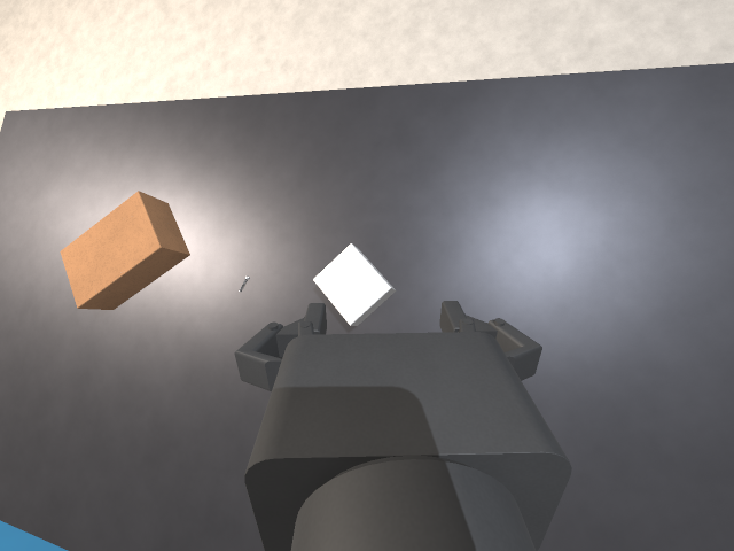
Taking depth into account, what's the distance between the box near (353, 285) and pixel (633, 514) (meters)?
approx 0.364 m
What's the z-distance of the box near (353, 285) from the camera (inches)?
Around 15.4 in.
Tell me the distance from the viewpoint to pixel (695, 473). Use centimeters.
31.2 cm or so.
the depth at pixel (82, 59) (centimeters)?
Close to 159.5 cm.
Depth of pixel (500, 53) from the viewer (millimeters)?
It's roughly 1059 mm from the lens.
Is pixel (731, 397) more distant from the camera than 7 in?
Yes
